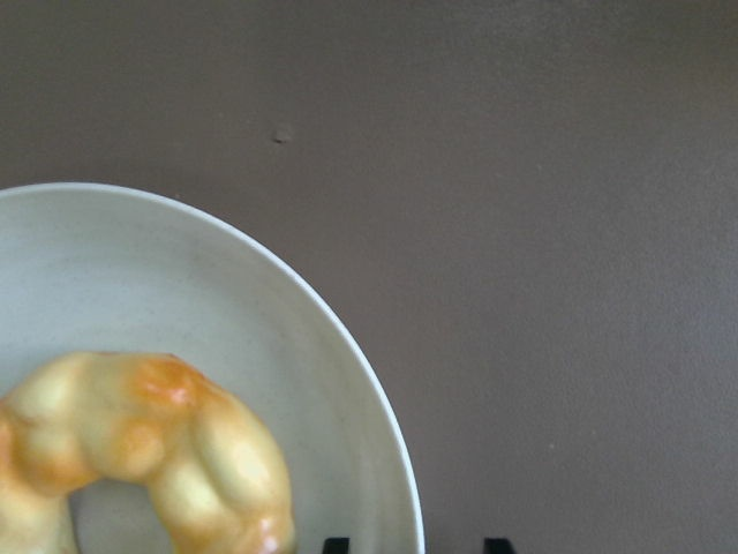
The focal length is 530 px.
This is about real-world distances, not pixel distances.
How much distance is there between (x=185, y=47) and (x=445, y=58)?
0.282 ft

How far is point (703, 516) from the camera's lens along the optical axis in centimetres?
15.4

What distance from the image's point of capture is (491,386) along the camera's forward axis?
0.533 feet

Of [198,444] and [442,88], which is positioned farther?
[442,88]

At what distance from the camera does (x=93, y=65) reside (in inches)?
7.10

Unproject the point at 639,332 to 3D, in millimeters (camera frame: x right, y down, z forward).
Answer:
(80, 17, 158)

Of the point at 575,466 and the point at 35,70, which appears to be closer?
the point at 575,466

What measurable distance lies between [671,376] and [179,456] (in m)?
0.14

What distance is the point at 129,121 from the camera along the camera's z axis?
17.8 centimetres

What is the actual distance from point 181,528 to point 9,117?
150 mm

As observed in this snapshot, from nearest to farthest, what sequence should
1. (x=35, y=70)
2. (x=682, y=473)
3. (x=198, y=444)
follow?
1. (x=198, y=444)
2. (x=682, y=473)
3. (x=35, y=70)

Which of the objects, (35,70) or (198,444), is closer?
(198,444)

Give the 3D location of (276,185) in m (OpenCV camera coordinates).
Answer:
(-0.030, -0.029, 0.172)

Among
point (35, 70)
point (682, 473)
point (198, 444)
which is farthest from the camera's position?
point (35, 70)

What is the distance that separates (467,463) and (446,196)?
82 millimetres

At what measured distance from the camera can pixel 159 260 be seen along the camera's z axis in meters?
0.17

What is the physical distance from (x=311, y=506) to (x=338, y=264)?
0.08 metres

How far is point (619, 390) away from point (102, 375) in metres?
0.14

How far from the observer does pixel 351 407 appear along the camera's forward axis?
0.531ft

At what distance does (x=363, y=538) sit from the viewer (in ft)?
0.53

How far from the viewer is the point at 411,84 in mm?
168

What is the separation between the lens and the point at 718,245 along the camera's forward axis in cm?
15.6

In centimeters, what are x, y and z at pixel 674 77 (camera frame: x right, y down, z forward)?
(9.1, -5.9, 15.9)
